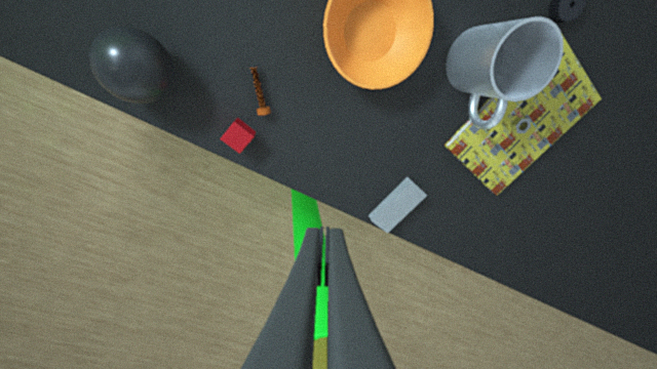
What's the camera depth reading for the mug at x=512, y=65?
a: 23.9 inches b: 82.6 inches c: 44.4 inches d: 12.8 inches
d

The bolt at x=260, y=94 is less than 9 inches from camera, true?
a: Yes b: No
b

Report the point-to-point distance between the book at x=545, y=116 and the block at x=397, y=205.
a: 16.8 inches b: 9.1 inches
b

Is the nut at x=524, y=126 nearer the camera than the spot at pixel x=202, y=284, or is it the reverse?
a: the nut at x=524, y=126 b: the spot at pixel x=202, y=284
a

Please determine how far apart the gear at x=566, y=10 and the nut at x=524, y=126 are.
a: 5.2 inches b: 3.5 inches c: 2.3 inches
a

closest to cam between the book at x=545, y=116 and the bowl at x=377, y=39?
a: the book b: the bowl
b

